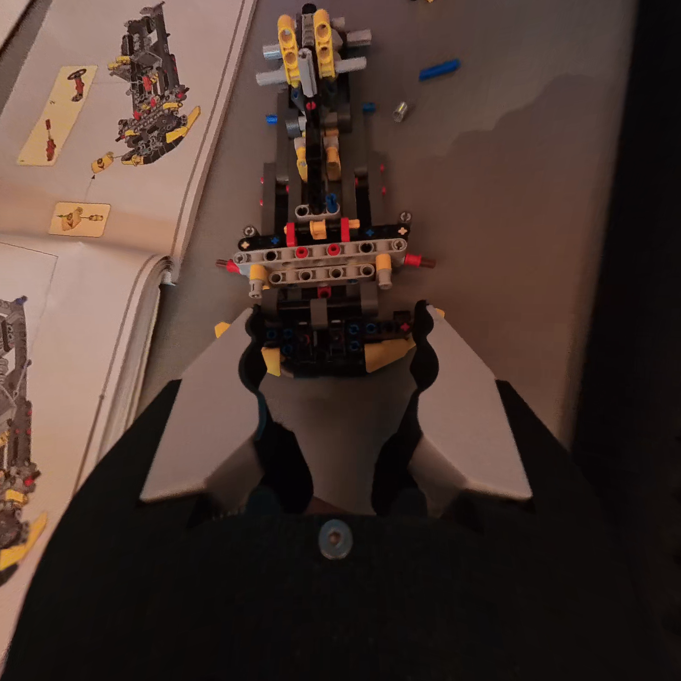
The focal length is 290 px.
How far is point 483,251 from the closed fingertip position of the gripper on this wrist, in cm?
8.8

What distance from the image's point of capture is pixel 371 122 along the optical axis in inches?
7.40

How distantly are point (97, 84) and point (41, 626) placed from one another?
33.8cm

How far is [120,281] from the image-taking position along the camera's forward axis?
6.44 inches

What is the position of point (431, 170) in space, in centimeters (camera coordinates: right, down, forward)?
(5.6, -10.4, 17.5)

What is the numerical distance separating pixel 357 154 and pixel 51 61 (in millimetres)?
287

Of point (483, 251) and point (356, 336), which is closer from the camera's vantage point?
point (356, 336)

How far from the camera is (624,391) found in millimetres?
122

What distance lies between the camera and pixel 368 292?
133 mm

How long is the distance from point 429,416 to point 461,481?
0.018 meters

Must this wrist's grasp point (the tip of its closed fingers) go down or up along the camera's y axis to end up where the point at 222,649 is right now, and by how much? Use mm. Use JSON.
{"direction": "down", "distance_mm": 56}

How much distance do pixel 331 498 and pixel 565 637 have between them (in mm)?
115

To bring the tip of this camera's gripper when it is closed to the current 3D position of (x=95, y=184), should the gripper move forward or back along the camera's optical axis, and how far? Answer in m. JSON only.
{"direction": "forward", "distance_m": 0.048}

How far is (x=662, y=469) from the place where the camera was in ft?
0.362

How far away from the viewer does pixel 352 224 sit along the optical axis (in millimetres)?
146

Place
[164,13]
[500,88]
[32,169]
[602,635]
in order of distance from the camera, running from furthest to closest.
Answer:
[164,13] → [32,169] → [500,88] → [602,635]

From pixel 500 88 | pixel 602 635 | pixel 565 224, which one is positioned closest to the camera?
pixel 602 635

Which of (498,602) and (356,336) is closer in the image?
(498,602)

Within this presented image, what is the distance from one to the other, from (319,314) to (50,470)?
0.175 meters

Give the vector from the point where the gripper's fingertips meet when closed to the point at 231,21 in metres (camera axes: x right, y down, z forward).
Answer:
(-0.085, -0.234, 0.069)

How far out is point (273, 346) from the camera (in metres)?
0.138

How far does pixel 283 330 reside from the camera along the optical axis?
5.42 inches

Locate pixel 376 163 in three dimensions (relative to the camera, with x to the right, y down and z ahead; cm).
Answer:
(2.1, -10.4, 16.8)

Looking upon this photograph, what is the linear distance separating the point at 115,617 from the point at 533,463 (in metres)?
0.082

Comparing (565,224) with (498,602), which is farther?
(565,224)

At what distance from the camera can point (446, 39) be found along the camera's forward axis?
196 millimetres

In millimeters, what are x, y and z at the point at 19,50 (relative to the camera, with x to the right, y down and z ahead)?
(-279, -253, 249)
